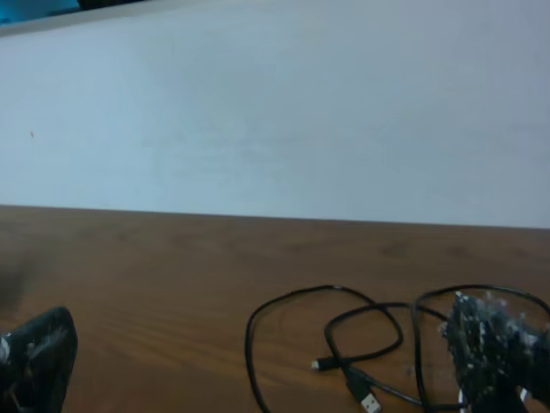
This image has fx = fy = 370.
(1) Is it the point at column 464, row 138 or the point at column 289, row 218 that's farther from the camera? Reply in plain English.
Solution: The farther one is the point at column 289, row 218.
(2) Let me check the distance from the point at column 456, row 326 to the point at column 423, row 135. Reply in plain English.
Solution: About 519 mm.
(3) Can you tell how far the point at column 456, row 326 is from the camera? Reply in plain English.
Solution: 94 mm or so.
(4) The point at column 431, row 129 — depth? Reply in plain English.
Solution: About 557 mm from the camera.
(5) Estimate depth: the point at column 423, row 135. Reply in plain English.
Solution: 564 mm.
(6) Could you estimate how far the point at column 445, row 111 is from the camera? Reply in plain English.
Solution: About 545 mm.
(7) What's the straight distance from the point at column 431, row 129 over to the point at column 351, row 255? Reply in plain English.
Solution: About 219 mm apart.
